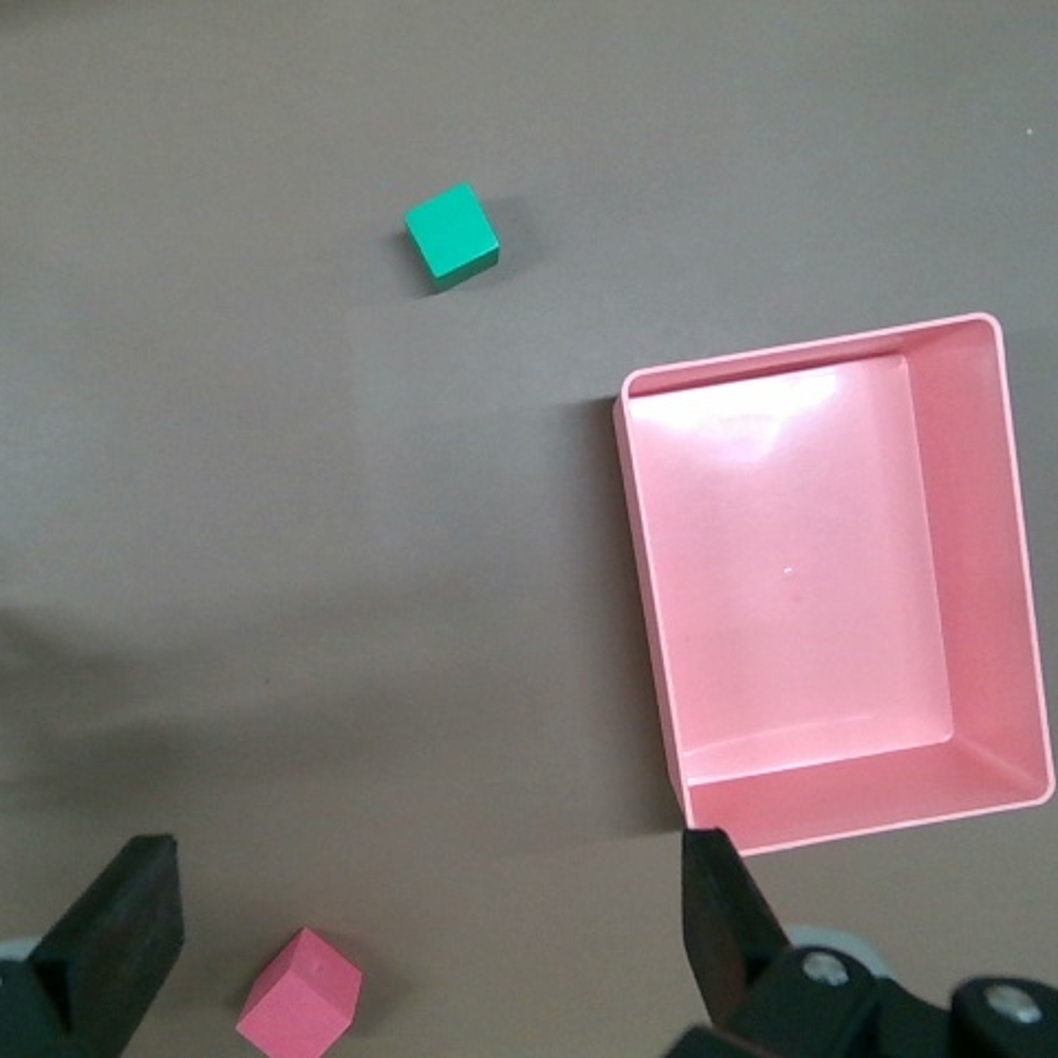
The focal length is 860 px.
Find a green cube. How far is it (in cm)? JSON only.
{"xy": [450, 230], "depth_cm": 56.9}
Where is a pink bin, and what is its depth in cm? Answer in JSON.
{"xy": [823, 490], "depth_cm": 62.8}
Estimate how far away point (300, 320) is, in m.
0.618
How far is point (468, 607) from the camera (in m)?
0.638
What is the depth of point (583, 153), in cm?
60.7
